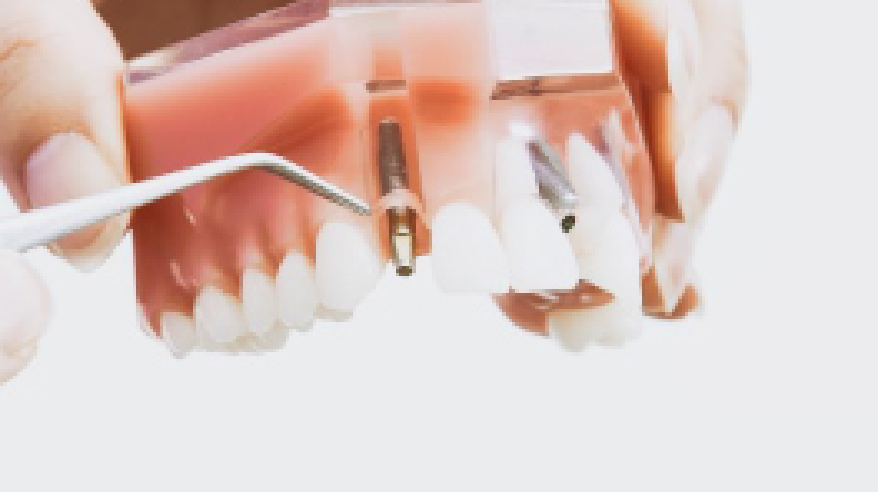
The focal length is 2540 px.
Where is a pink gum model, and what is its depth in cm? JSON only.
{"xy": [407, 141], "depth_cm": 34.4}
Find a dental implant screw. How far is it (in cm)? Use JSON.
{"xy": [400, 191], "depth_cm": 34.3}
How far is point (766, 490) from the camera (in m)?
0.514
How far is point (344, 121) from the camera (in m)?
0.342
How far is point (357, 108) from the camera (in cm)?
34.1
